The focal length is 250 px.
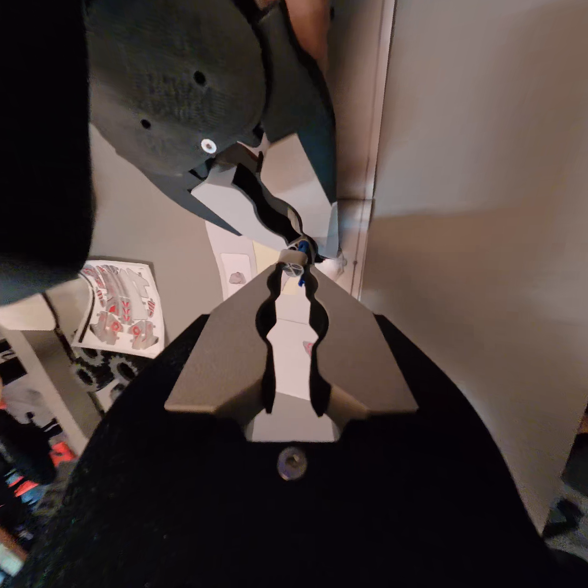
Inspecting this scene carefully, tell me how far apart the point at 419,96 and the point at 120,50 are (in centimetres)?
14.6

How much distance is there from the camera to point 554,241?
0.146 metres

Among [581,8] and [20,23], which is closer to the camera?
[20,23]

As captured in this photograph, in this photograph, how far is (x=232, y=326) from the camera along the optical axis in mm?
91

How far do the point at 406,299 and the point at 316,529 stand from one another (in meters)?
0.171

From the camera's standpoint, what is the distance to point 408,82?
140 mm

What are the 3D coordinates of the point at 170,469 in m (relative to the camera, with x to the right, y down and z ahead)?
(-0.025, 0.035, 0.049)

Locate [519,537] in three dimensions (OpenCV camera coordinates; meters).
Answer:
(0.040, 0.043, 0.044)

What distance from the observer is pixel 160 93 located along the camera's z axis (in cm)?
8.3

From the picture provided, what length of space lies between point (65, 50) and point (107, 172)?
0.245 m

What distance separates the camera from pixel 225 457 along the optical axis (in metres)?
0.051

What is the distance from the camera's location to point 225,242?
21.8 cm

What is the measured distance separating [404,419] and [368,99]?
0.566 feet

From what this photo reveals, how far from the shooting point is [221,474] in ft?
0.158

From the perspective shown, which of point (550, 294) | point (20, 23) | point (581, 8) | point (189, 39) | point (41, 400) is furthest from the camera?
point (41, 400)

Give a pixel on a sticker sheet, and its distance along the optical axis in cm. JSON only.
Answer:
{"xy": [121, 305], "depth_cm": 29.6}

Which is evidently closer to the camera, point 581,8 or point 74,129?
point 74,129

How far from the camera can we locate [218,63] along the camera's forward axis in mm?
75
